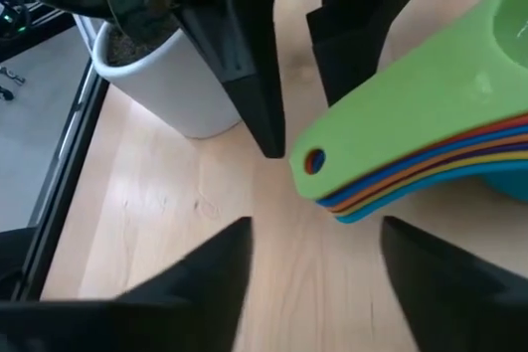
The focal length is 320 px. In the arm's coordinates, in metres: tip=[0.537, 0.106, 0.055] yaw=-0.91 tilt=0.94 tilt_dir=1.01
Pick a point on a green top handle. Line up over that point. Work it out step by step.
Green top handle: at (517, 60)
Where the gripper would land: (365, 269)
Offset right in the picture ≈ 0.068 m
Offset up in the picture ≈ 0.041 m
Picture right, in the arm's axes = (cos(yaw), sin(yaw)) = (cos(-0.91), sin(-0.91)) = (0.614, -0.790)
Picture up, in the arm's axes = (-sin(yaw), cos(yaw)) = (0.790, 0.614)
Move = offset right × picture right + offset up × picture up = 0.068 × (0.614, -0.790) + 0.041 × (0.790, 0.614) = (0.074, -0.029) m
Goal = tip + move = (0.537, 0.106) + (0.074, -0.029) = (0.611, 0.077) m
Distance to move = √(0.074² + (-0.029)²) = 0.079 m
Lined up already (within 0.02 m)? 0.079 ≥ 0.02, so no
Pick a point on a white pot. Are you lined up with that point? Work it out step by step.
White pot: at (168, 81)
Where the gripper would land: (365, 269)
Offset right in the picture ≈ -0.086 m
Offset up in the picture ≈ 0.101 m
Picture right, in the arm's axes = (cos(yaw), sin(yaw)) = (cos(-0.91), sin(-0.91)) = (0.614, -0.790)
Picture up, in the arm's axes = (-sin(yaw), cos(yaw)) = (0.790, 0.614)
Move = offset right × picture right + offset up × picture up = -0.086 × (0.614, -0.790) + 0.101 × (0.790, 0.614) = (0.027, 0.130) m
Goal = tip + move = (0.537, 0.106) + (0.027, 0.130) = (0.564, 0.236) m
Distance to move = √(0.027² + 0.130²) = 0.133 m
Lined up (within 0.02 m)? 0.133 ≥ 0.02, so no
